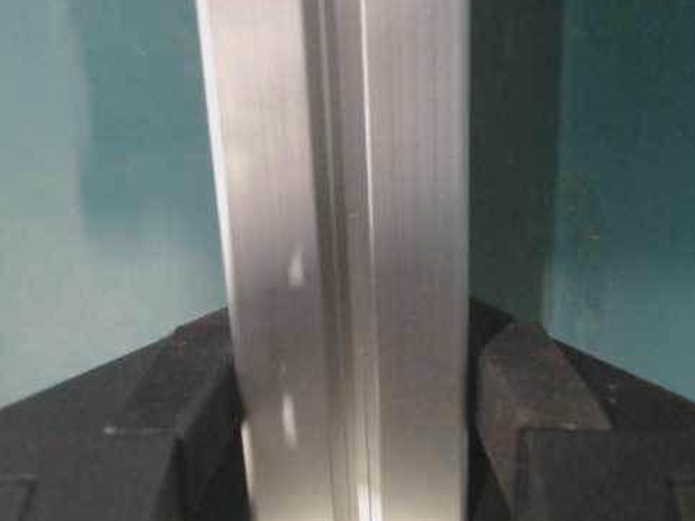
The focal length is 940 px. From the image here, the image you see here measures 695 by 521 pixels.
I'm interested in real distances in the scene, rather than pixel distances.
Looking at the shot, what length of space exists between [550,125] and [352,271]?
0.199ft

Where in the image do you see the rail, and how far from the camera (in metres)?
(338, 128), 0.114 metres

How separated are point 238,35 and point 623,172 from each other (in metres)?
0.084

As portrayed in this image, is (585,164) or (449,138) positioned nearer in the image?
(449,138)

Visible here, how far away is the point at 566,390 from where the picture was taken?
10.4 cm

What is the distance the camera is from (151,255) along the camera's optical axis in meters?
0.172

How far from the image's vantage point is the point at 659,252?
0.170m

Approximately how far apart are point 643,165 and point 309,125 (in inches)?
3.04

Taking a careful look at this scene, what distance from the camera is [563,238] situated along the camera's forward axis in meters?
0.169

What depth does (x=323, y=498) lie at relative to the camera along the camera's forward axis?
0.124 m

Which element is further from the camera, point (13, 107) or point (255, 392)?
point (13, 107)

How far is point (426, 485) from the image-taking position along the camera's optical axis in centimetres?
12.3

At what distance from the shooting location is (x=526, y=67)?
0.159 m

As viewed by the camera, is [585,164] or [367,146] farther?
[585,164]

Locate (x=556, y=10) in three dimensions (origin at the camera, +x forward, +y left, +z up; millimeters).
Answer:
(155, -34, 40)

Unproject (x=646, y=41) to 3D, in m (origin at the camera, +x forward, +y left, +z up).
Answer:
(0.157, -0.049, 0.036)

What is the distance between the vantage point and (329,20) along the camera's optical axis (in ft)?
0.362

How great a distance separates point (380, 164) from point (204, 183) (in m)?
0.062
